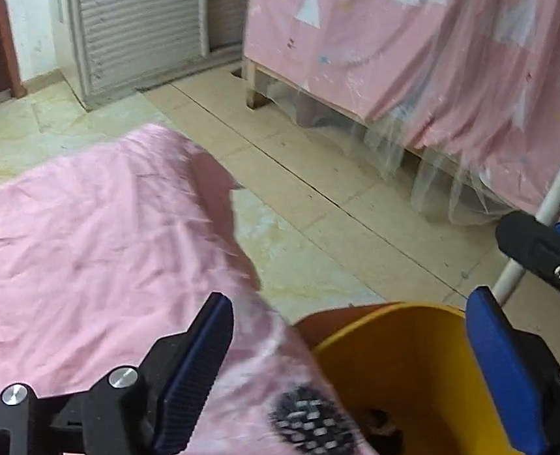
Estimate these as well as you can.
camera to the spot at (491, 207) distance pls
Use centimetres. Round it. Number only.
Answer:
110
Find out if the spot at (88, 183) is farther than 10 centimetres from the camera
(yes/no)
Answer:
Yes.
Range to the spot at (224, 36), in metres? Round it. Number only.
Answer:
2.18
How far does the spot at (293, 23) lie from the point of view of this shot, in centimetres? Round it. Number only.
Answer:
140
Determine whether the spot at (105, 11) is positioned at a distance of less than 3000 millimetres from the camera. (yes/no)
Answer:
Yes.
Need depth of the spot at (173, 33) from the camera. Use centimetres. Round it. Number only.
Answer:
191
